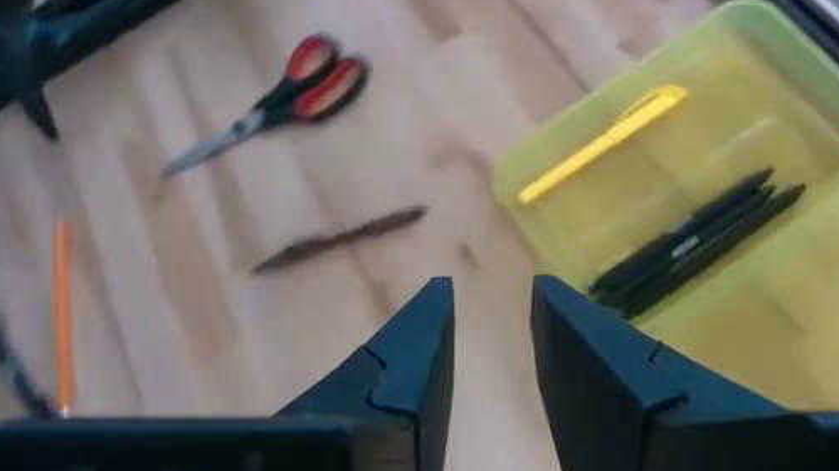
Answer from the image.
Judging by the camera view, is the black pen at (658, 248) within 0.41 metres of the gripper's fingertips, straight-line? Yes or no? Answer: Yes
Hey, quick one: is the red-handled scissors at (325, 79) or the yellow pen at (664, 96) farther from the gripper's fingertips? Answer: The red-handled scissors
